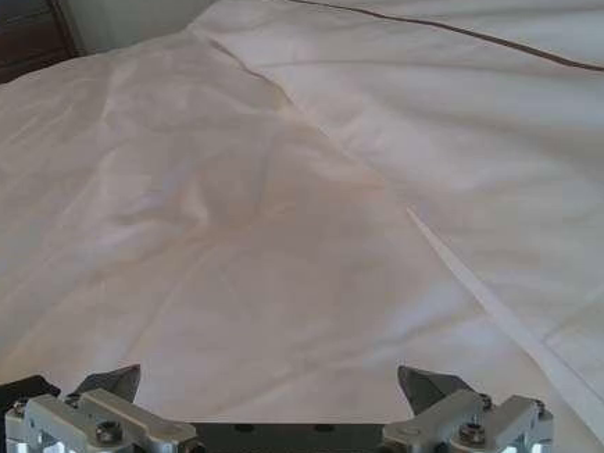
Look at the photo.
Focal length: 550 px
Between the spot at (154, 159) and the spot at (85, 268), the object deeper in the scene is the spot at (154, 159).
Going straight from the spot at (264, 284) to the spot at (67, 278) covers 19.3 centimeters.
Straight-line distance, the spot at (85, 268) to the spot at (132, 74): 65.8 centimeters.
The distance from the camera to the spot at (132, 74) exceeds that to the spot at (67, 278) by 56.3 centimeters.
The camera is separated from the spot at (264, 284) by 37.3 centimeters.
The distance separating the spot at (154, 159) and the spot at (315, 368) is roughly 39.8 centimeters.
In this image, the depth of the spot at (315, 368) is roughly 30.6 centimeters.
